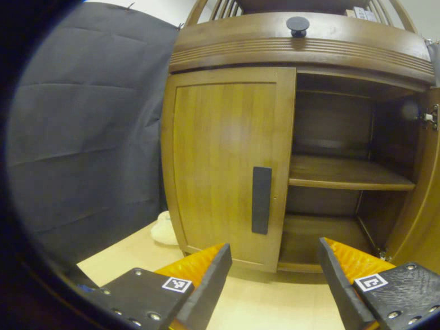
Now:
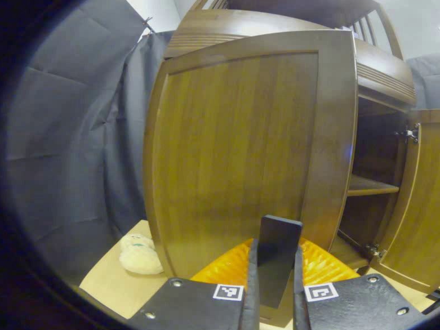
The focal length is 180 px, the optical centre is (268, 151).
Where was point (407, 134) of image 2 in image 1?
[425, 118]
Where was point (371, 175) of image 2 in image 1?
[397, 166]
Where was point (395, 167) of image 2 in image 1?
[416, 158]
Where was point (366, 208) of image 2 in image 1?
[389, 204]
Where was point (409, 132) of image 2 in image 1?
[428, 115]
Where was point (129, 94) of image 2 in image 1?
hidden
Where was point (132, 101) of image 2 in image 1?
hidden
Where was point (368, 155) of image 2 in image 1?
[396, 143]
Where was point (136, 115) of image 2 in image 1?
hidden
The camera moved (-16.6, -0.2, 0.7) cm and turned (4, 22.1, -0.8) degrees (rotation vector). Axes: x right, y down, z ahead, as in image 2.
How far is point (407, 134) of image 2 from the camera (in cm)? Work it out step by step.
In image 1: (425, 118)
Lens distortion: too large to triangulate
Depth by eye ≈ 40.3 cm
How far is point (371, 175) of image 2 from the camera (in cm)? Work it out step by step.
In image 1: (397, 166)
Lens distortion: too large to triangulate
Depth by eye ≈ 56.2 cm
